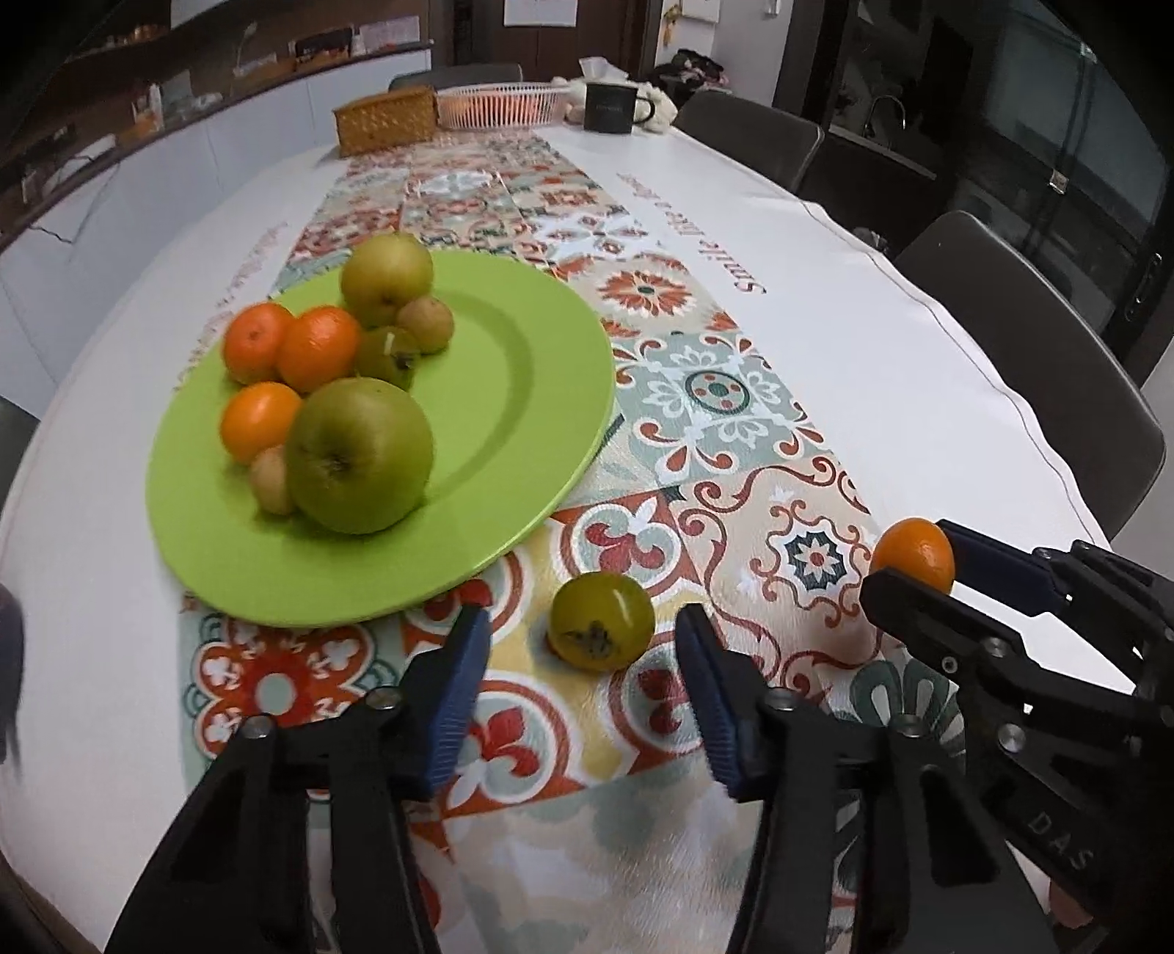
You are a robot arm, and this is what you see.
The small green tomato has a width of 2.9cm.
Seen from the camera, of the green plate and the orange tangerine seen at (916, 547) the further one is the green plate.
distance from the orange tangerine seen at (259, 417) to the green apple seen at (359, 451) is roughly 6.8cm
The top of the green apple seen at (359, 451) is 5.1cm above the tabletop.
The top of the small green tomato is 2.6cm above the tabletop.
